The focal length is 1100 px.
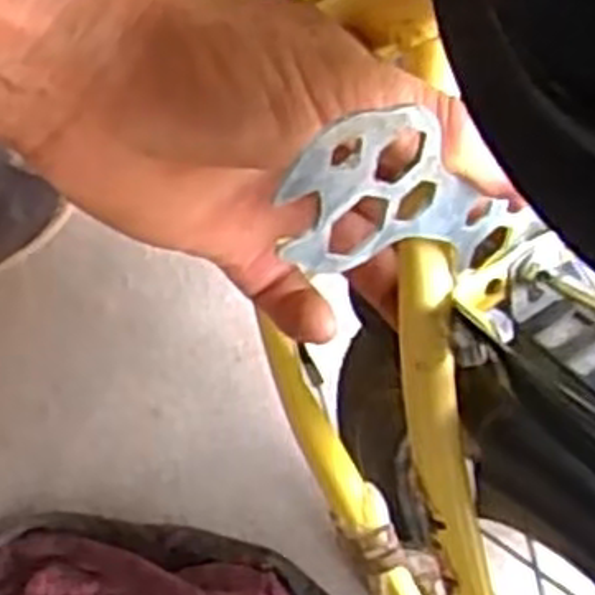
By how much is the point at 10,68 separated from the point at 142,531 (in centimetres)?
39.1

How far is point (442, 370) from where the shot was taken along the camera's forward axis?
32.2 cm

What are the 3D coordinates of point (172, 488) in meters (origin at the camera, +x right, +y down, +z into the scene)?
(-0.071, 0.109, 0.622)

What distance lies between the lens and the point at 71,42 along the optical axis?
254 mm

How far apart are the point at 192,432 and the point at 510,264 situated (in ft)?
1.128

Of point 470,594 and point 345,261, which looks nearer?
point 345,261

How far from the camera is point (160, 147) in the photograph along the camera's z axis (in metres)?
0.271

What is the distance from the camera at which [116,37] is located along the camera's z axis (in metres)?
0.256

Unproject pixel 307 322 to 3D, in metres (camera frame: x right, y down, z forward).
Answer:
(0.003, 0.007, 0.319)

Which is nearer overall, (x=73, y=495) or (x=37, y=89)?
(x=37, y=89)

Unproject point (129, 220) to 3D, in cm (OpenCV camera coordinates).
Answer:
(-4.5, -2.1, 29.5)

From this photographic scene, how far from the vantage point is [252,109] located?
0.849ft

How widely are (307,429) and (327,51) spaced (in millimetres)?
214

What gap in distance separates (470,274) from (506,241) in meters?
0.015

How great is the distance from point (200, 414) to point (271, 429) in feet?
0.137

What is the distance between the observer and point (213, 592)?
0.580 m

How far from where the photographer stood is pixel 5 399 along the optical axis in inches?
24.70

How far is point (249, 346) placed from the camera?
0.650 m

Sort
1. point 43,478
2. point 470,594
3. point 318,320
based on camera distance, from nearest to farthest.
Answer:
point 318,320 < point 470,594 < point 43,478

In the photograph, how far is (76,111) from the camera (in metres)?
0.264

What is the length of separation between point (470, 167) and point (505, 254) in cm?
5.0

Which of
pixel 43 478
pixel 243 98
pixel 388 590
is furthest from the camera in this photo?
pixel 43 478

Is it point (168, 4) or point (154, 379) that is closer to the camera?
point (168, 4)
